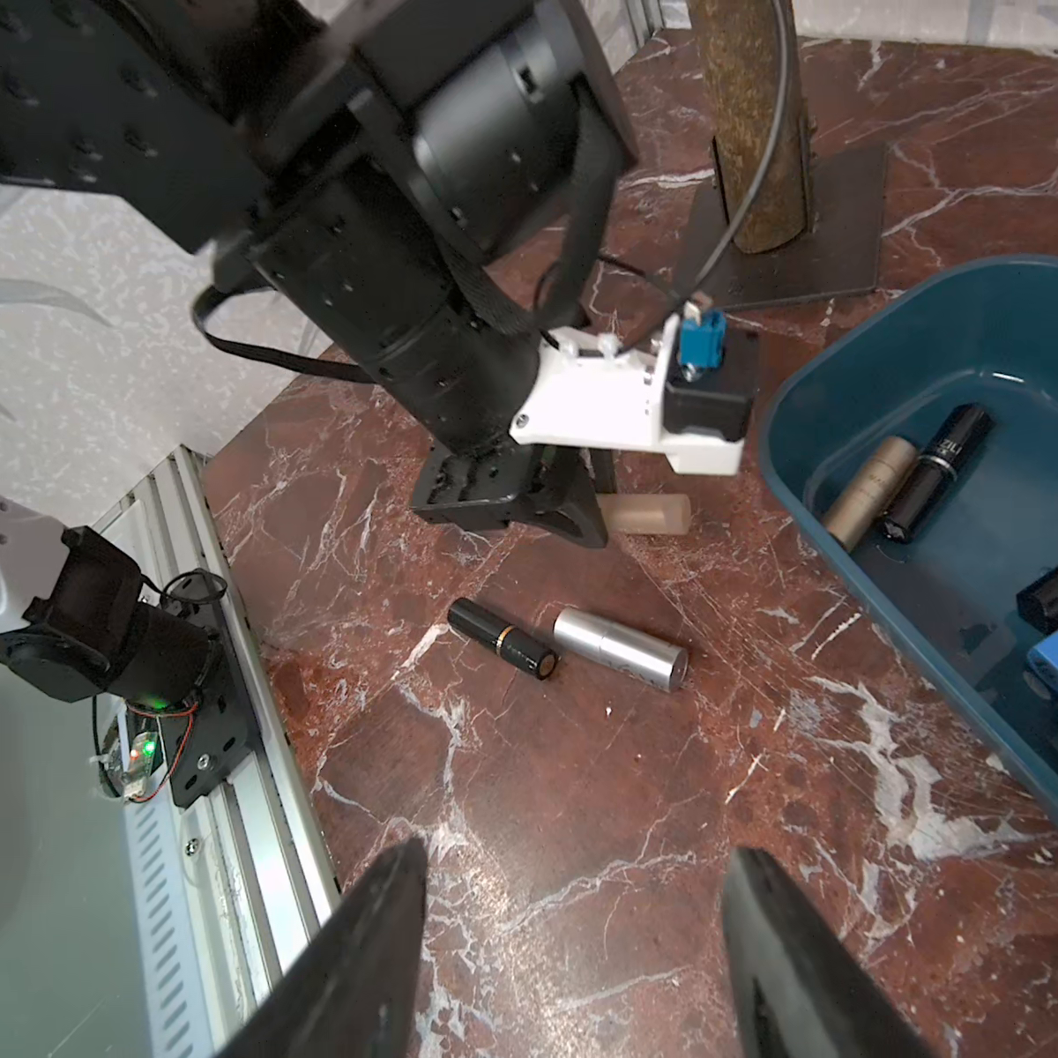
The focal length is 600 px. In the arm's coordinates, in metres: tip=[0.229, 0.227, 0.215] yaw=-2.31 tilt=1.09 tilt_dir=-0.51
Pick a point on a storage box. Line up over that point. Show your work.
Storage box: pixel (824, 393)
Spot straight below the gripper: (767, 924)
Gap right in the picture ≈ 0.074 m
Gap up in the picture ≈ 0.219 m
Picture right, in the arm's axes = (cos(yaw), sin(yaw)) = (cos(-2.31), sin(-2.31)) = (-0.674, -0.739)
Picture up, in the arm's axes = (-sin(yaw), cos(yaw)) = (0.739, -0.674)
Move = gap right · picture right + gap up · picture up = 0.074 · (-0.674, -0.739) + 0.219 · (0.739, -0.674) = (0.112, -0.202) m
New position = tip + move = (0.229, 0.227) + (0.112, -0.202) = (0.341, 0.025) m
Distance to move = √(0.112² + (-0.202)²) = 0.231 m
Already lined up (within 0.02 m)? 0.231 ≥ 0.02, so no
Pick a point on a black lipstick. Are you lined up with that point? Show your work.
Black lipstick: pixel (502, 638)
Spot straight below the gripper: (767, 924)
Gap right in the picture ≈ -0.128 m
Gap up in the picture ≈ 0.135 m
Picture right, in the arm's axes = (cos(yaw), sin(yaw)) = (cos(-2.31), sin(-2.31)) = (-0.674, -0.739)
Picture up, in the arm's axes = (-sin(yaw), cos(yaw)) = (0.739, -0.674)
Move = gap right · picture right + gap up · picture up = -0.128 · (-0.674, -0.739) + 0.135 · (0.739, -0.674) = (0.186, 0.004) m
New position = tip + move = (0.229, 0.227) + (0.186, 0.004) = (0.415, 0.231) m
Distance to move = √(0.186² + 0.004²) = 0.186 m
Lined up (within 0.02 m)? 0.186 ≥ 0.02, so no
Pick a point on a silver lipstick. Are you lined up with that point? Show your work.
Silver lipstick: pixel (621, 646)
Spot straight below the gripper: (767, 924)
Gap right in the picture ≈ -0.054 m
Gap up in the picture ≈ 0.119 m
Picture right, in the arm's axes = (cos(yaw), sin(yaw)) = (cos(-2.31), sin(-2.31)) = (-0.674, -0.739)
Picture up, in the arm's axes = (-sin(yaw), cos(yaw)) = (0.739, -0.674)
Move = gap right · picture right + gap up · picture up = -0.054 · (-0.674, -0.739) + 0.119 · (0.739, -0.674) = (0.124, -0.040) m
New position = tip + move = (0.229, 0.227) + (0.124, -0.040) = (0.353, 0.187) m
Distance to move = √(0.124² + (-0.040)²) = 0.130 m
Lined up (within 0.02 m)? 0.130 ≥ 0.02, so no
